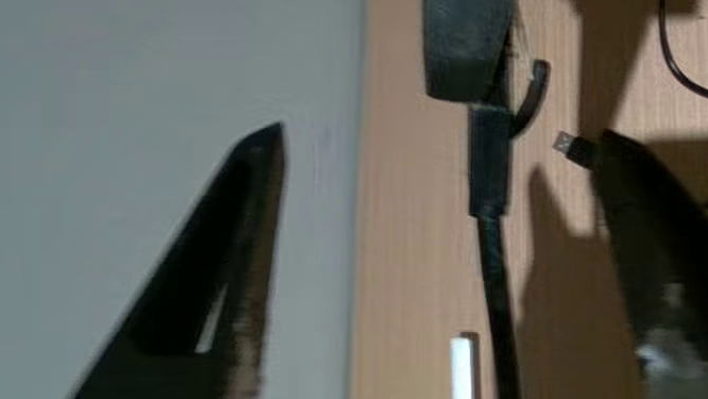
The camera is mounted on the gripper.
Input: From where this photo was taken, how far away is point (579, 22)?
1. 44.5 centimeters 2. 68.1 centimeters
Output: 1.
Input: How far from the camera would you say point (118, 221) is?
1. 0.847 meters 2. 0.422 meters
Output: 2.
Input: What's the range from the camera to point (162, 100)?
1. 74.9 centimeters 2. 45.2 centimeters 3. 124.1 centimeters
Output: 2.
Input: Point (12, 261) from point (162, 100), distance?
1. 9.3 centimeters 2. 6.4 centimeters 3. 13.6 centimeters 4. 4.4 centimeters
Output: 3.
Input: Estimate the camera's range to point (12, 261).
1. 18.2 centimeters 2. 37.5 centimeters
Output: 2.
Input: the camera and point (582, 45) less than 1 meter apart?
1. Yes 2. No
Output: 1.
